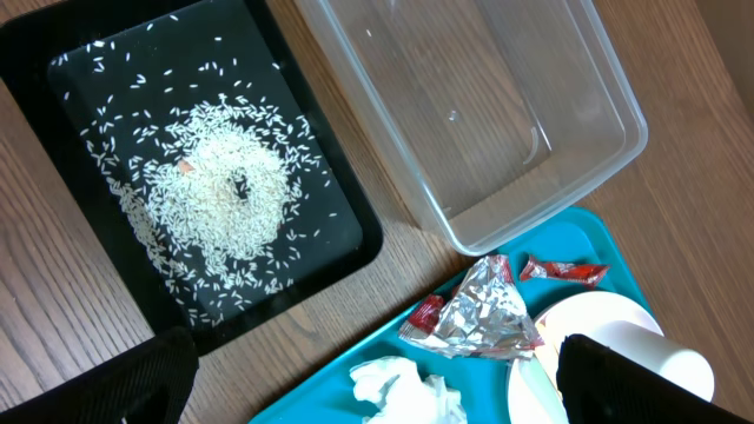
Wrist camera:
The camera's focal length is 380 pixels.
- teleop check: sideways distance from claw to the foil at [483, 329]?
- Right: 9.2 centimeters.
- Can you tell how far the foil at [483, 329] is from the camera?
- 33.2 centimeters.
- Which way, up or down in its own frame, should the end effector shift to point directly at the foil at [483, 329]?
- Down.
